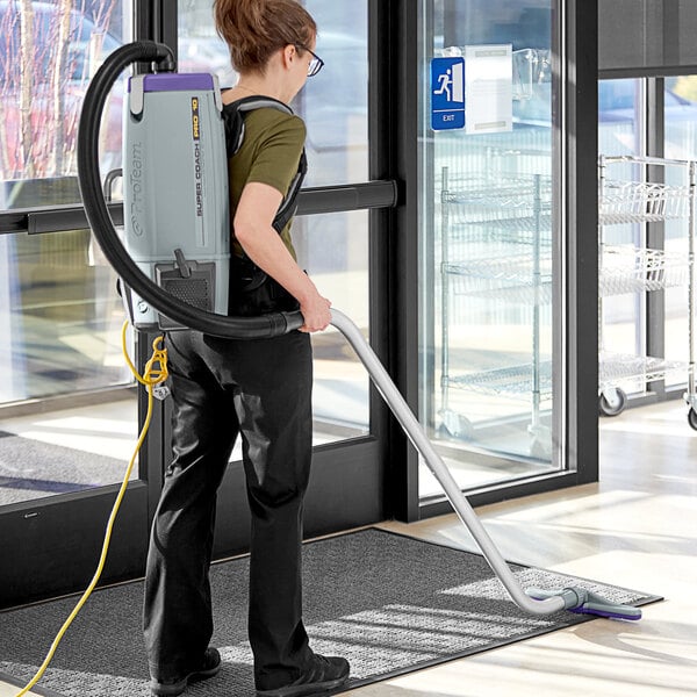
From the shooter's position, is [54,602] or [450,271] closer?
[54,602]

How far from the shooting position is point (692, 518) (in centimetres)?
631

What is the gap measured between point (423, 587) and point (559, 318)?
67.1 inches

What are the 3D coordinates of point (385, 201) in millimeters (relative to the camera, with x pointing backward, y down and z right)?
(-6143, -386, 96)

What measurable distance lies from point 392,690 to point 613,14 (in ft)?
12.3

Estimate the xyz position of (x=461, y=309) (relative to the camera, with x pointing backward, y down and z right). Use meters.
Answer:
(-6.54, -0.11, 0.32)

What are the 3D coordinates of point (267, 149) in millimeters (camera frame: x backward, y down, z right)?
(-3912, -333, -135)

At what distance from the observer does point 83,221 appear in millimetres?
5265

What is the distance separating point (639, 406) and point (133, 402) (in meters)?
3.52

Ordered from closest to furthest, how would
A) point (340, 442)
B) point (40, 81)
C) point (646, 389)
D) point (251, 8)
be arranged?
point (251, 8), point (40, 81), point (340, 442), point (646, 389)

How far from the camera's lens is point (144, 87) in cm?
384

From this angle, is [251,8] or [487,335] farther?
[487,335]

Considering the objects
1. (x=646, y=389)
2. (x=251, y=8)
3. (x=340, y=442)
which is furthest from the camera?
(x=646, y=389)

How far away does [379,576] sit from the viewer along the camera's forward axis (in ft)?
18.0

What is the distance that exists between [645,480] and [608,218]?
1057 millimetres

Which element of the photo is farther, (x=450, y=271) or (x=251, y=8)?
(x=450, y=271)

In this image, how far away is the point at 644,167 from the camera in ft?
28.2

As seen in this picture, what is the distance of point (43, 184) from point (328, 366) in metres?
1.22

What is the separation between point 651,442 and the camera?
7.81 meters

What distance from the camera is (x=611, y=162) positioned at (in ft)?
26.2

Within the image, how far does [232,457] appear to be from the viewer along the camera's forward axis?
5.87m

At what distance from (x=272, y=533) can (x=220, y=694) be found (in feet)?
1.25

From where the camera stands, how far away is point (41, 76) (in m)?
5.21
